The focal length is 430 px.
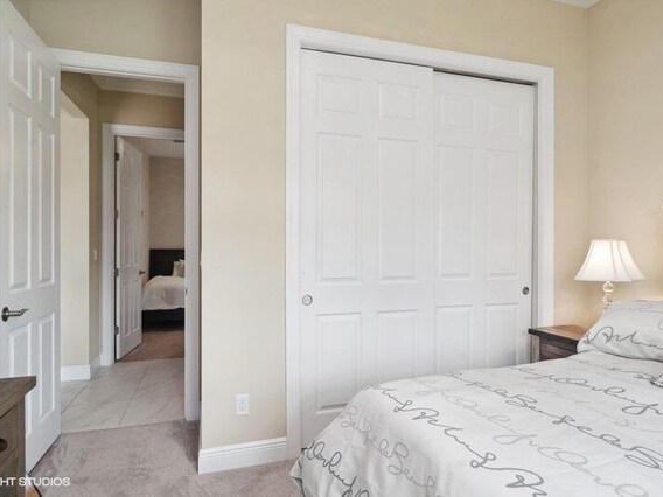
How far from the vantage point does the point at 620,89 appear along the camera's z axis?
2.73m

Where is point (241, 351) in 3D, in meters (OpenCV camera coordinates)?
(-0.48, 0.55, 2.28)

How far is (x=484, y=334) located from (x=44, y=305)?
2644 mm

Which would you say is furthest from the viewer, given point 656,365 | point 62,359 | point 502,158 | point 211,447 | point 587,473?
point 62,359

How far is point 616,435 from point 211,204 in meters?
1.92

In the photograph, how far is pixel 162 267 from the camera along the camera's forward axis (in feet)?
24.1

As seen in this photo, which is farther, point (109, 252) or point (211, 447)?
point (109, 252)

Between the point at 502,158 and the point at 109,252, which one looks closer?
the point at 502,158

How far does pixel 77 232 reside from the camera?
153 inches

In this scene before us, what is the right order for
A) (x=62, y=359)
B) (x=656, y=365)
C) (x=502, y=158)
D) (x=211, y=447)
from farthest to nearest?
(x=62, y=359) > (x=502, y=158) > (x=211, y=447) > (x=656, y=365)

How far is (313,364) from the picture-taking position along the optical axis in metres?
2.42

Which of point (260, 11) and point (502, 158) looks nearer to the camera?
point (260, 11)

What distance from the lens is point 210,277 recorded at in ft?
7.34

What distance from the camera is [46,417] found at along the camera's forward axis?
2.47m

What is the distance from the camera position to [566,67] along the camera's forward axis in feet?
9.55

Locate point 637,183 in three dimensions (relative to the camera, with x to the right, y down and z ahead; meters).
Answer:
(1.91, -0.40, 2.61)

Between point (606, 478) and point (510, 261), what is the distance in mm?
2102

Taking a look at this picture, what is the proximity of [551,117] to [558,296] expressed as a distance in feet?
4.02

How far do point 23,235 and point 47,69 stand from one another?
0.98 m

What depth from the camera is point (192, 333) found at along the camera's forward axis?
2.83 metres

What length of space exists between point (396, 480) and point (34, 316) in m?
2.08

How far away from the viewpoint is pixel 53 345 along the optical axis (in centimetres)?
252

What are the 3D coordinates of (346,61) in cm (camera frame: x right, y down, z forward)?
(9, -109, 247)
